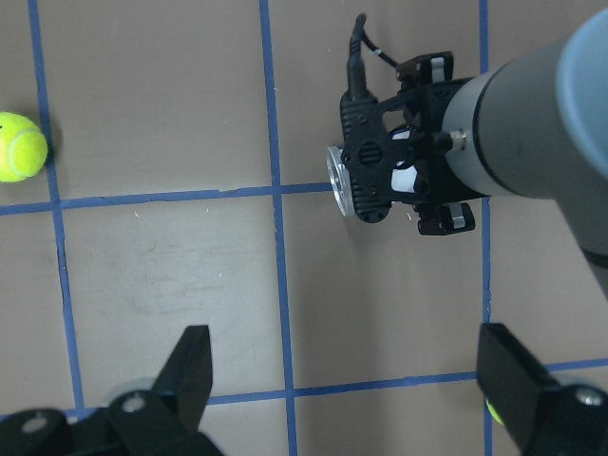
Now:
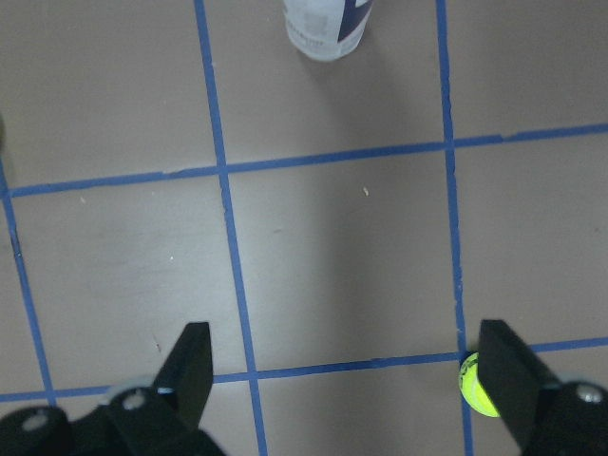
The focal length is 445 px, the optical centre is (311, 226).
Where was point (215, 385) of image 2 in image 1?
[251, 402]
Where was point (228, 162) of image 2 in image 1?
[282, 184]
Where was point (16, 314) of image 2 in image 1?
[54, 327]
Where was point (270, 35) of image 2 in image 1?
[330, 70]
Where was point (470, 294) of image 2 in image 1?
[497, 316]
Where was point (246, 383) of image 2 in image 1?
[283, 400]
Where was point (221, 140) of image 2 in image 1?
[277, 163]
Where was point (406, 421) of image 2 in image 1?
[433, 437]
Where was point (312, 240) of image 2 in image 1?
[356, 262]
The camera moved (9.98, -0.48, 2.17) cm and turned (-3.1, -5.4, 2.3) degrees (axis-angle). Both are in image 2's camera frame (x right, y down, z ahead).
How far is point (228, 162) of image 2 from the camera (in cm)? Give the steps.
In image 1: (282, 184)
Lens distortion: small
Corrected for the turn = (282, 184) rotated by (3.1, 5.4, -2.3) degrees = (322, 160)
Shift in x = 322 - 228 = 94 px
Pixels from centre = 322 - 311 = 11 px
Depth = (focal length * move right - pixels from centre * move ahead) / shift = (445 * 9.98 - 11 * 2.17) / 94 = (4441.1 - 23.87) / 94 = 4417.23 / 94 = 47.0 cm
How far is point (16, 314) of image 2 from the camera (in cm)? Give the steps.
In image 1: (54, 327)
Lens distortion: small
Corrected for the turn = (54, 327) rotated by (3.1, 5.4, -2.3) degrees = (113, 307)
Shift in x = 113 - 16 = 97 px
Pixels from centre = 113 - 311 = -198 px
Depth = (focal length * move right - pixels from centre * move ahead) / shift = (445 * 9.98 - (-198) * 2.17) / 97 = (4441.1 - (-429.66)) / 97 = 4870.76 / 97 = 50.2 cm
